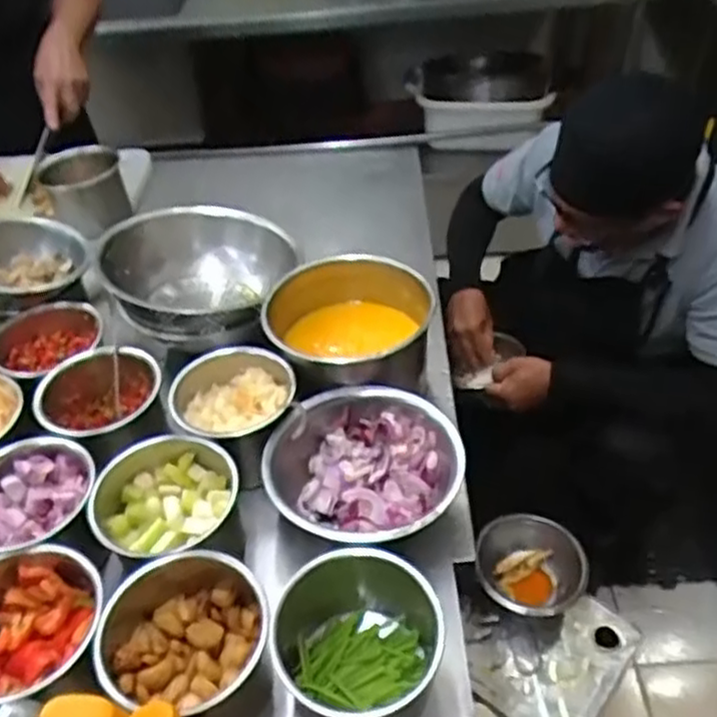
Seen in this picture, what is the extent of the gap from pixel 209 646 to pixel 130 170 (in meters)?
0.897

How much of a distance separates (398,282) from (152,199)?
0.629 metres

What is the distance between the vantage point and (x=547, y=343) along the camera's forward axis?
1437 millimetres

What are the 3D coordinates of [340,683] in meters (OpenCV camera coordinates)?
(-0.013, 0.250, 0.561)

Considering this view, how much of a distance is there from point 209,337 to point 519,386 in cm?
56.7

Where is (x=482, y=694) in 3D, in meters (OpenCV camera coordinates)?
(0.178, 0.482, 1.049)

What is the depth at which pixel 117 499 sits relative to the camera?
66.3cm

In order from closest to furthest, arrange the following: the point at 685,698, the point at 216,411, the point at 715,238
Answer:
the point at 216,411, the point at 715,238, the point at 685,698

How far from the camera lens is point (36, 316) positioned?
83.3 centimetres

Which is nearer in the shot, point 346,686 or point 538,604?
point 346,686

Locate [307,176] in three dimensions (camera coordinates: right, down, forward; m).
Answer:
(-0.084, -0.302, 1.216)

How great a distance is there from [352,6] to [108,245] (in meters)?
1.472

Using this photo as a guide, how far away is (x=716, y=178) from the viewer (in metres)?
1.091

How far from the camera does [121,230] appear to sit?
0.866 metres

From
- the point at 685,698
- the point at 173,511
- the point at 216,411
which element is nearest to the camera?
the point at 173,511

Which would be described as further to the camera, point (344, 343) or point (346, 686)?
point (344, 343)

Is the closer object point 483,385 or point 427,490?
point 427,490

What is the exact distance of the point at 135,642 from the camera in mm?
566

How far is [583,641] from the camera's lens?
1090 mm

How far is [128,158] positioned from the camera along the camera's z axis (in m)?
1.230

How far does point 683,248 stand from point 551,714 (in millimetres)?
703

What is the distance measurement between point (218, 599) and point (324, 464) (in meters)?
0.159

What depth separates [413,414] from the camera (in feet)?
2.302
